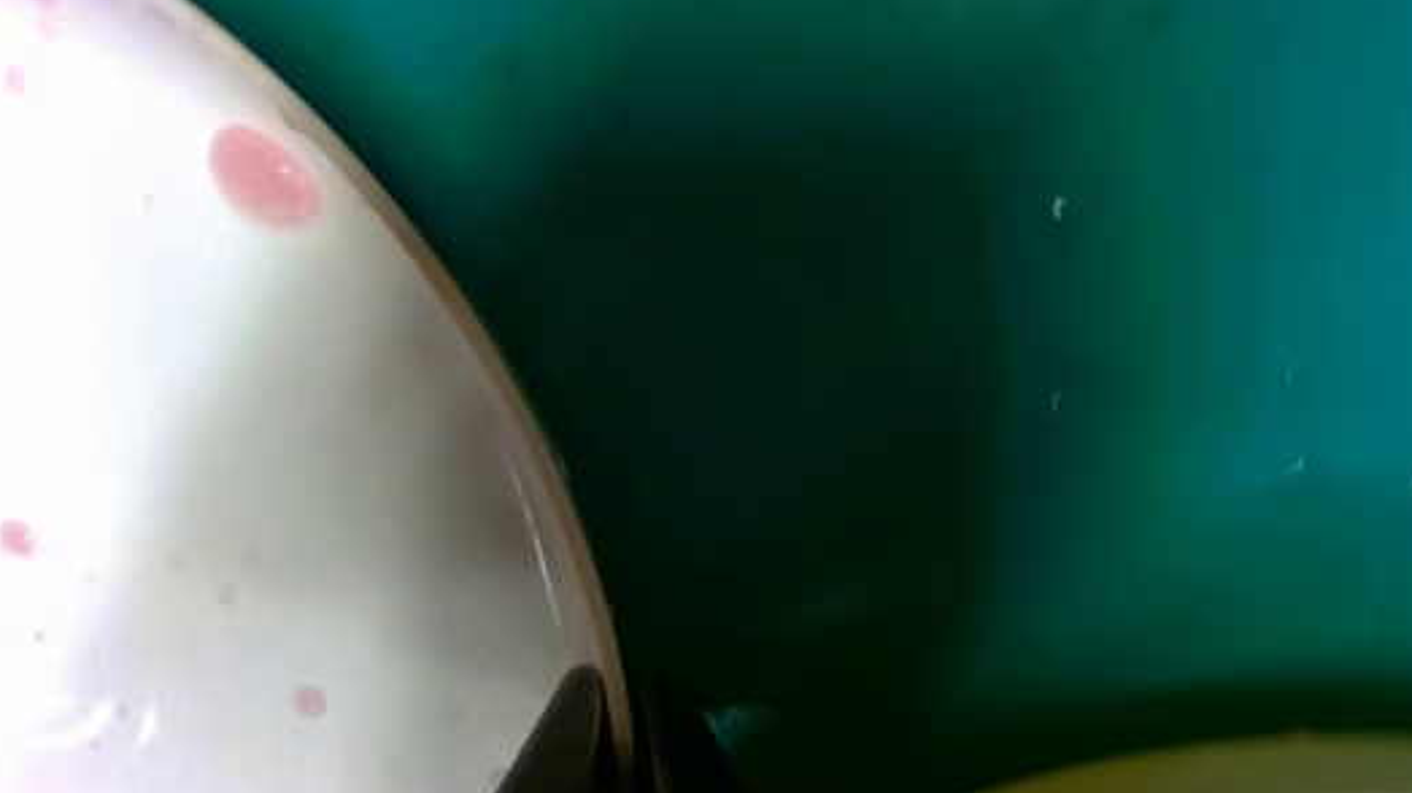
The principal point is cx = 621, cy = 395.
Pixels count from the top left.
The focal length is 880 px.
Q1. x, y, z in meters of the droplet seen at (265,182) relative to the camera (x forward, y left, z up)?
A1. (0.102, 0.042, 0.025)

